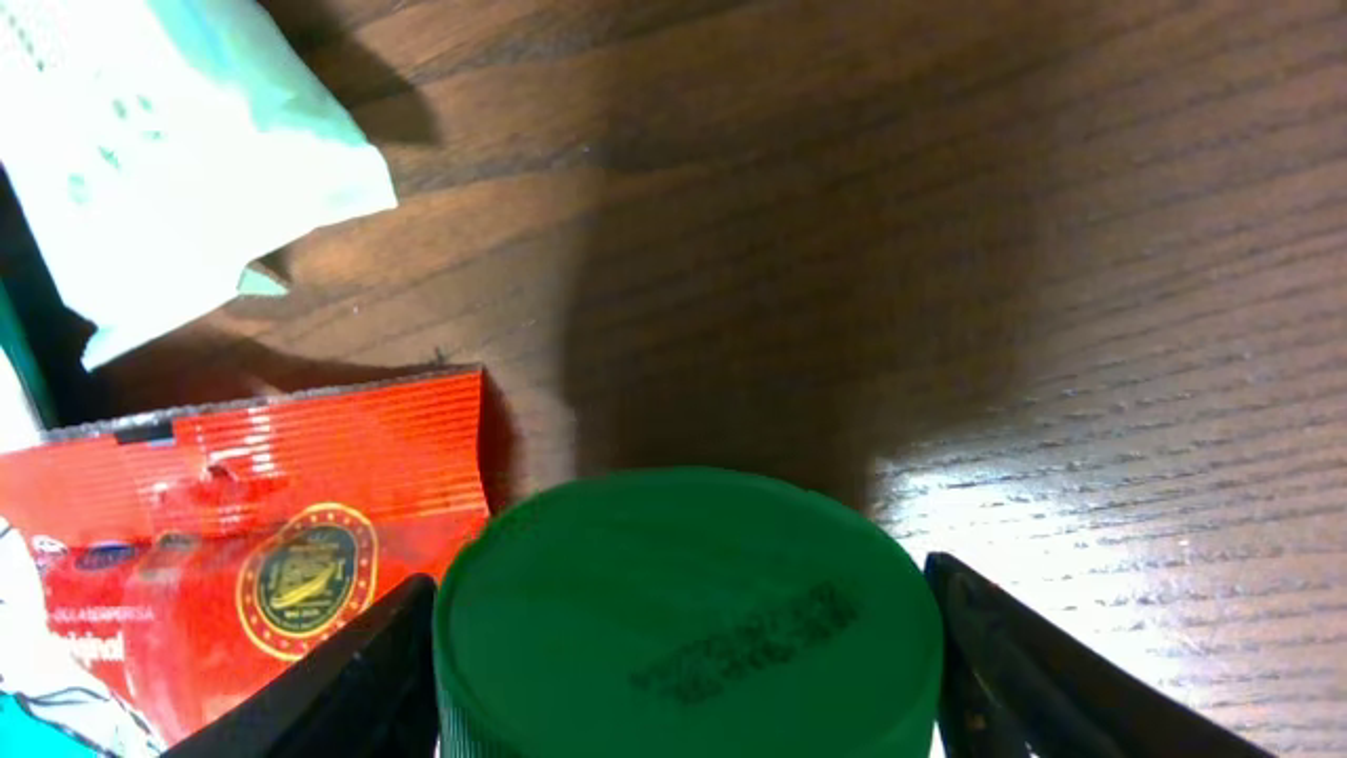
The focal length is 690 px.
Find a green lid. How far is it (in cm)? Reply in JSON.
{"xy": [685, 613], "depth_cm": 8.0}
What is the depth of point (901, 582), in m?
0.085
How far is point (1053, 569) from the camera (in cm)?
11.2
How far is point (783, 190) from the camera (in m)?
0.107
